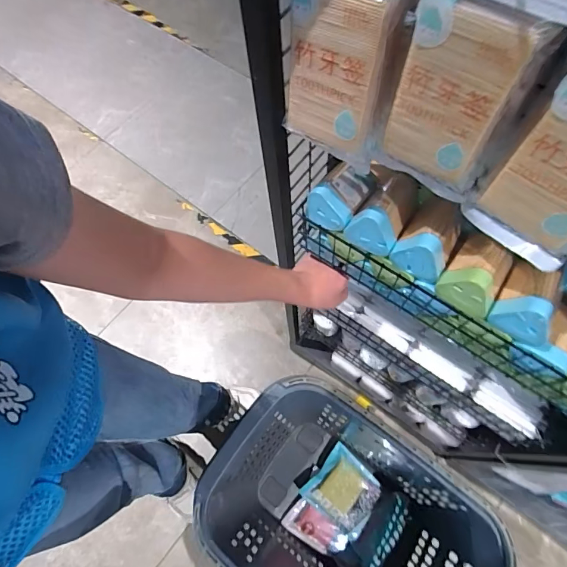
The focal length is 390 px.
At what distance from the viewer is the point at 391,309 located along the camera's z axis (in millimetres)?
617

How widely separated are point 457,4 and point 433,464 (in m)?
0.70

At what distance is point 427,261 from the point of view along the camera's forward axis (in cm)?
38.6

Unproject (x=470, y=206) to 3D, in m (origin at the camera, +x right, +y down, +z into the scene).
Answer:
(0.148, -0.061, 0.309)

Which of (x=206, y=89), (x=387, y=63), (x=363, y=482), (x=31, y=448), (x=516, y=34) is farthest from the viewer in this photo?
(x=206, y=89)

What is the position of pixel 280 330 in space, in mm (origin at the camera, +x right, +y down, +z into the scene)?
(-8, 152, 1266)

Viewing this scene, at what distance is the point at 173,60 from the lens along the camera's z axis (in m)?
1.88

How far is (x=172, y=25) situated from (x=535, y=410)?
217.8cm

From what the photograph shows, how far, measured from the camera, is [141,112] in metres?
1.76

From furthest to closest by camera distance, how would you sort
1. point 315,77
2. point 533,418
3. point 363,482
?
point 363,482 → point 533,418 → point 315,77

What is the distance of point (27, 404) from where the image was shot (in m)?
0.23

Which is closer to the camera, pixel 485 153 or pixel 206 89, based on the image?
pixel 485 153

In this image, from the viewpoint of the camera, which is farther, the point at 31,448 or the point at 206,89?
the point at 206,89

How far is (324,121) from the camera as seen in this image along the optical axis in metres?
0.31

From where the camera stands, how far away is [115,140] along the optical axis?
1.69 metres

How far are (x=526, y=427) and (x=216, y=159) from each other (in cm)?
138.0

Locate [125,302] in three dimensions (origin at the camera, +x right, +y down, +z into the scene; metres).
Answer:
(-0.546, 0.067, 1.348)

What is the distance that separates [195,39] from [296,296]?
1.87 m

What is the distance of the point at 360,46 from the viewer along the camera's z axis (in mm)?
252

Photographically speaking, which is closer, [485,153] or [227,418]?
[485,153]

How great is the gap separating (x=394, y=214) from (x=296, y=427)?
80.7cm

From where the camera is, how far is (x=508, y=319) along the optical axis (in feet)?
1.19

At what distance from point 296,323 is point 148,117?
1247 millimetres
